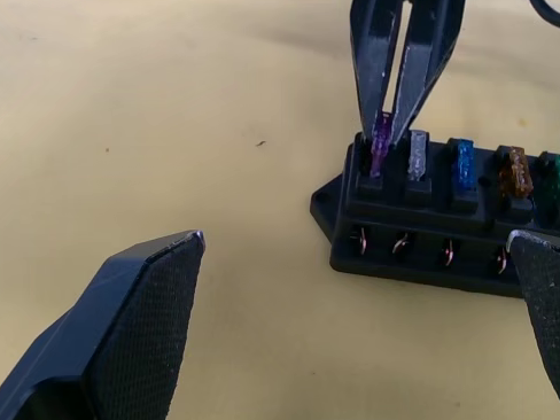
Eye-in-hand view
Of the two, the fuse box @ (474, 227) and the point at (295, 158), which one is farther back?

point at (295, 158)

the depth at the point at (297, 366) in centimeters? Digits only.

13.8

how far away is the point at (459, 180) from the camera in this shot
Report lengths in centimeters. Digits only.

14.4

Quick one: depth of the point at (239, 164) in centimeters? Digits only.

19.2

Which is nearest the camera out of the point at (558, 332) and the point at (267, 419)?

point at (558, 332)

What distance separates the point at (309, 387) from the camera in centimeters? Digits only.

13.5

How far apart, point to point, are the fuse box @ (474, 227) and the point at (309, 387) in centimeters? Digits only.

7.3

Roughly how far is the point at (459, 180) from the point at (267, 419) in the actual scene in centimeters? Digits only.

9.4

